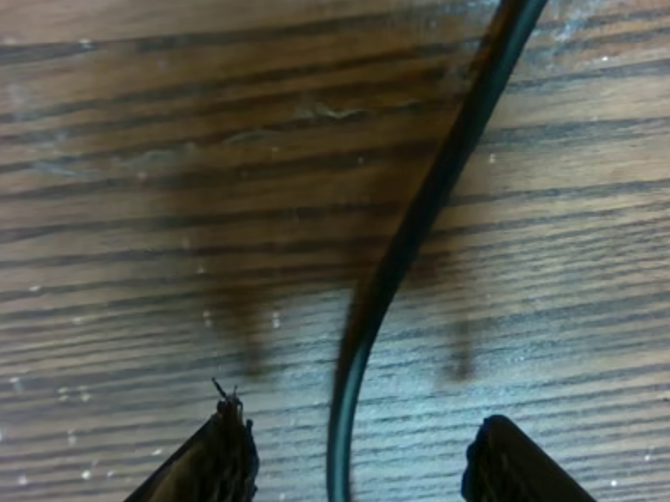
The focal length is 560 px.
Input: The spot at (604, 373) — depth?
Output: 10.5 centimetres
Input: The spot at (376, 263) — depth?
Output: 10.0 centimetres
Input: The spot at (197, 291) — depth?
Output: 10.4 centimetres
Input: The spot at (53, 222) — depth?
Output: 10.1 centimetres
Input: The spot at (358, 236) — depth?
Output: 9.8 centimetres
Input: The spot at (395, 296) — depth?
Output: 10.2 centimetres
